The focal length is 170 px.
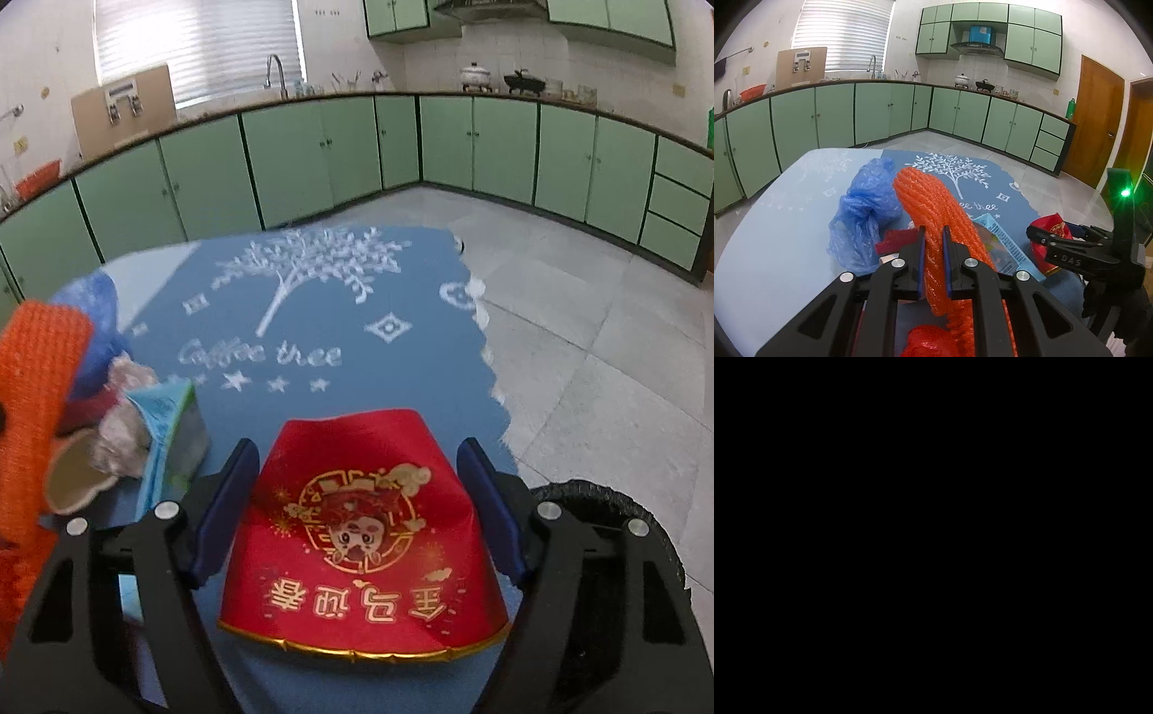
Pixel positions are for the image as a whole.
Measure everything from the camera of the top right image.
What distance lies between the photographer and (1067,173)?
6.692ft

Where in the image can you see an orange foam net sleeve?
(930,201)

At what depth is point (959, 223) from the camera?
129mm

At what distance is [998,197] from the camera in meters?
0.327

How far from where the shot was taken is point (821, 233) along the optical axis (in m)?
0.194

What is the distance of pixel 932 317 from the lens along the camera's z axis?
0.426 feet

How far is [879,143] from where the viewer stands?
6.244 feet

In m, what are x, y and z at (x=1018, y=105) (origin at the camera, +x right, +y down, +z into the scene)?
(1.056, -1.008, 1.729)

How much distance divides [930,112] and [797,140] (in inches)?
77.38

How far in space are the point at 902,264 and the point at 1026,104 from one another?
2235 mm

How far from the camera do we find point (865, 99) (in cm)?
148.2

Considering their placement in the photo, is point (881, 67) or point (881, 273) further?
point (881, 67)

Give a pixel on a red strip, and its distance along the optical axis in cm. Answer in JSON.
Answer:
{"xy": [898, 239], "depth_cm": 16.8}

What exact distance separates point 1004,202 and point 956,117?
2.229 meters

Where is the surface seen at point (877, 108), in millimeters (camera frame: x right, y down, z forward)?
(-629, -876, 1659)

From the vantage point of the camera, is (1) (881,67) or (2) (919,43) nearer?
(1) (881,67)

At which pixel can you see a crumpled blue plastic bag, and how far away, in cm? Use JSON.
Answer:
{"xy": [862, 214], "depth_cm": 18.2}

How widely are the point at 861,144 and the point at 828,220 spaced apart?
174.0 centimetres

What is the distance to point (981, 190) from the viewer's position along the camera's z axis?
0.344m

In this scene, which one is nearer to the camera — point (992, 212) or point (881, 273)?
point (881, 273)
